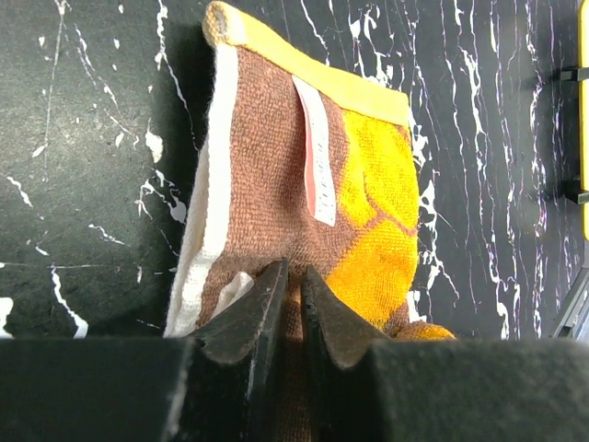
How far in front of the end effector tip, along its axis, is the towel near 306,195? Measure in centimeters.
2.1
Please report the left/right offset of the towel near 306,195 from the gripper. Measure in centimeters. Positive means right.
0.5
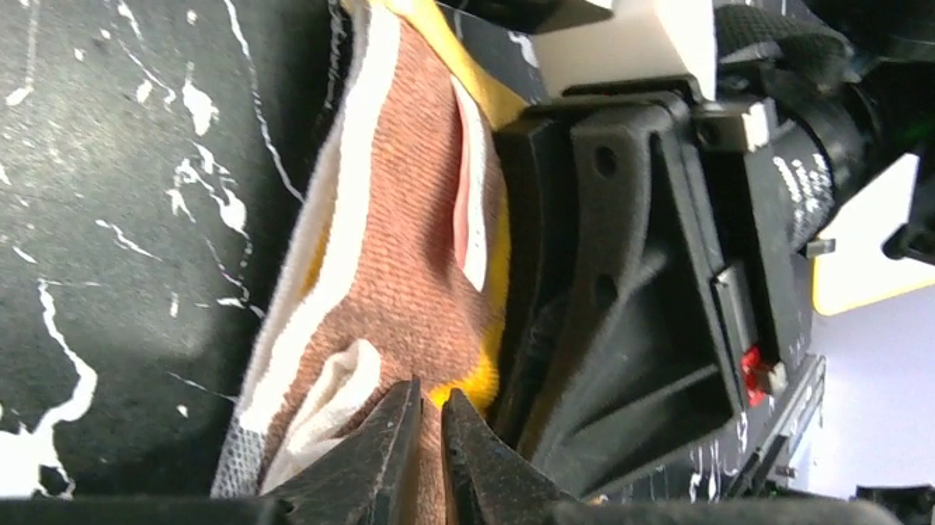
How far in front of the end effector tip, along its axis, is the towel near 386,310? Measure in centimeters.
1.4
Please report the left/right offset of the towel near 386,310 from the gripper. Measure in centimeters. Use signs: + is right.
-1.0
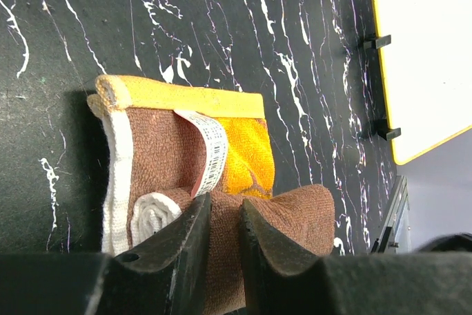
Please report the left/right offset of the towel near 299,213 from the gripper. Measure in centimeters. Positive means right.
4.2
